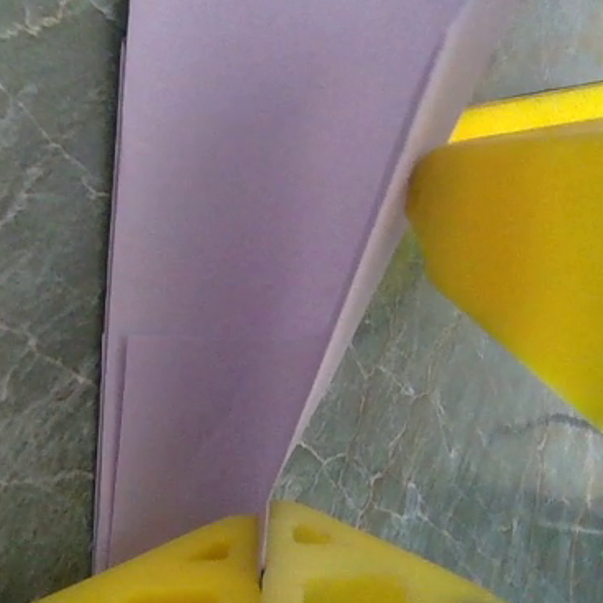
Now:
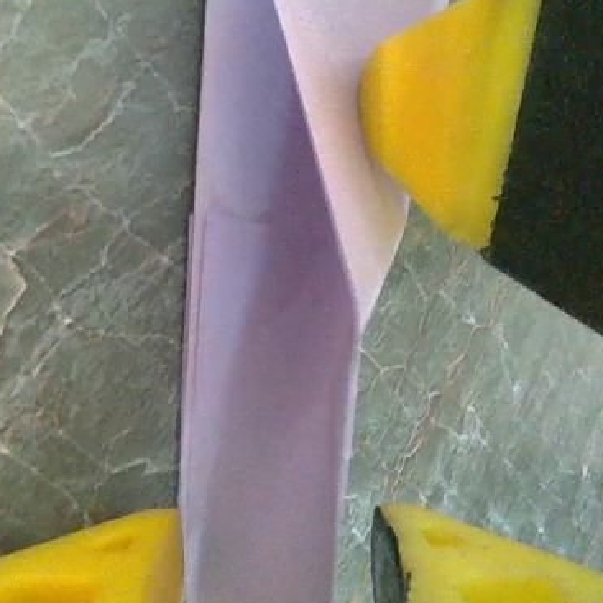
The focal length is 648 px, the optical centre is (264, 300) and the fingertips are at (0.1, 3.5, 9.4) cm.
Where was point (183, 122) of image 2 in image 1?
[101, 211]
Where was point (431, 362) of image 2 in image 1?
[372, 444]
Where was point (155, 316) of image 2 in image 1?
[70, 449]
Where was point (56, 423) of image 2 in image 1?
out of view
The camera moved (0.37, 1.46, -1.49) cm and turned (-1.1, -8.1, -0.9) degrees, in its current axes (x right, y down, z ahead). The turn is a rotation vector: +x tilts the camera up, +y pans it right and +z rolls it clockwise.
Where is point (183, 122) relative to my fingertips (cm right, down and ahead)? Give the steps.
In image 1: (101, 211)
Lens distortion: small
With the camera's turn undone = (101, 211) rotated by (1.1, 8.1, 0.9) degrees = (197, 199)
Disparity in y = 199 - 122 = 77 px
Pixels from centre = 199 - 300 = -101 px
Depth = (focal length * move down - pixels from centre * move ahead) / disparity = (648 * 1.46 - (-101) * (-1.49)) / 77 = (946.08 - 150.49) / 77 = 795.59 / 77 = 10.3 cm
Right of the camera = (x - centre x) * depth / focal length = (183 - 264) * 10.3 / 648 = -1.3 cm
Down from the camera = (y - centre y) * depth / focal length = (122 - 300) * 10.3 / 648 = -2.8 cm
From the fingertips = (right, down, depth) - fingertips = (-1.3, -2.8, 10.3) - (0.1, 3.5, 9.4) = (-1.4, -6.3, 0.9) cm
Between the fingers? no
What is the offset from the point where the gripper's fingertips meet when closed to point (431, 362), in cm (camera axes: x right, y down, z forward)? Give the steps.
In image 1: (372, 444)
Lens distortion: small
With the camera's turn undone = (372, 444) rotated by (1.1, 8.1, 0.9) degrees = (466, 438)
Disparity in y = 438 - 362 = 76 px
Pixels from centre = 438 - 300 = 138 px
Depth = (focal length * move down - pixels from centre * move ahead) / disparity = (648 * 1.46 - 138 * (-1.49)) / 76 = (946.08 - (-205.62)) / 76 = 1151.7 / 76 = 15.2 cm
Right of the camera = (x - centre x) * depth / focal length = (431 - 264) * 15.2 / 648 = 3.9 cm
Down from the camera = (y - centre y) * depth / focal length = (362 - 300) * 15.2 / 648 = 1.5 cm
From the fingertips = (right, down, depth) - fingertips = (3.9, 1.5, 15.2) - (0.1, 3.5, 9.4) = (3.8, -2.0, 5.8) cm
Between the fingers? no
